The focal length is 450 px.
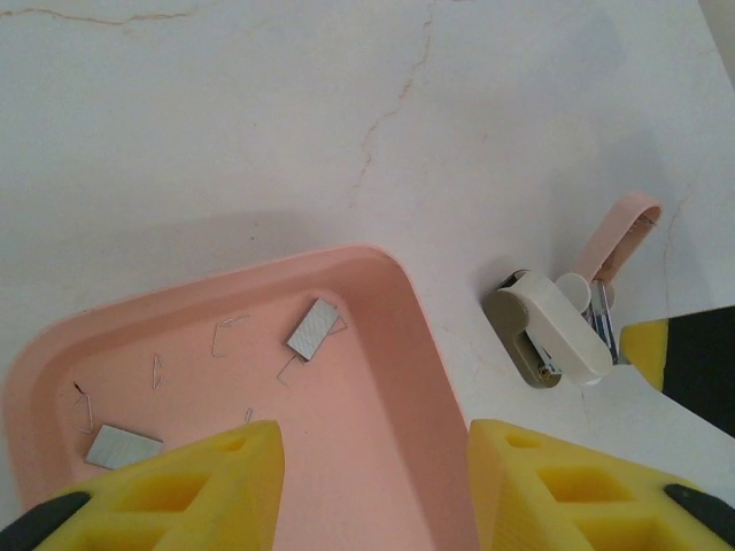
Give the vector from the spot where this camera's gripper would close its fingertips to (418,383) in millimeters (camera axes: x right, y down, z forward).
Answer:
(19, 10, 92)

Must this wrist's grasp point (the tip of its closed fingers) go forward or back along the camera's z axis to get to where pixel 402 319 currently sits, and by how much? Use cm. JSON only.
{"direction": "forward", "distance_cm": 8.9}

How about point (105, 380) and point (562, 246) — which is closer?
point (105, 380)

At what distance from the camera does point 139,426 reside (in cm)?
15.6

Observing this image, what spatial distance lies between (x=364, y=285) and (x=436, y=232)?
0.248 feet

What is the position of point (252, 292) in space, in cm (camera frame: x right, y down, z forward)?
(-4.4, 0.7, 17.0)

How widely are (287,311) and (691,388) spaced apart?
18.3 cm

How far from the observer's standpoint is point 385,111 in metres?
0.253

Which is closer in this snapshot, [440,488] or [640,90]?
[440,488]

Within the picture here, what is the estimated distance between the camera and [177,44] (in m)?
0.202

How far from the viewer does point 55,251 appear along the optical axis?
0.158 meters

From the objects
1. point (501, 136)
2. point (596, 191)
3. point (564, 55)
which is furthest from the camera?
point (564, 55)

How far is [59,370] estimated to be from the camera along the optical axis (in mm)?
149

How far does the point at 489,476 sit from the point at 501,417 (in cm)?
17.0

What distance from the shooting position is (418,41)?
11.16 inches

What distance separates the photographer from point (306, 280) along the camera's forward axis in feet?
0.604

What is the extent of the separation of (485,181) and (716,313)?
138 mm

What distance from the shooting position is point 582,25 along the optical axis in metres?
0.398

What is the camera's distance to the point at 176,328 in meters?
0.170

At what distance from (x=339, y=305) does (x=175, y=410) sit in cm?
7.9

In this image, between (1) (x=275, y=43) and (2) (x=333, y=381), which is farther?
(1) (x=275, y=43)

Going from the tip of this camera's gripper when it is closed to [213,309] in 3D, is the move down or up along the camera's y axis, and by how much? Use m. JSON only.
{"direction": "up", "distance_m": 0.021}

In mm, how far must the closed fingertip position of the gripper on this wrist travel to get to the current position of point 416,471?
119

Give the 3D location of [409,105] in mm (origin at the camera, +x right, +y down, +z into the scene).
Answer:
(24, -100, 264)

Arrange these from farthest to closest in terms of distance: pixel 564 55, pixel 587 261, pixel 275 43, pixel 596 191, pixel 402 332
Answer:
pixel 564 55
pixel 596 191
pixel 587 261
pixel 275 43
pixel 402 332

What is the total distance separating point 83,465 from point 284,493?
0.229 feet

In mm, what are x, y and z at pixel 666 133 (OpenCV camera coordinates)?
(283, -134, 423)
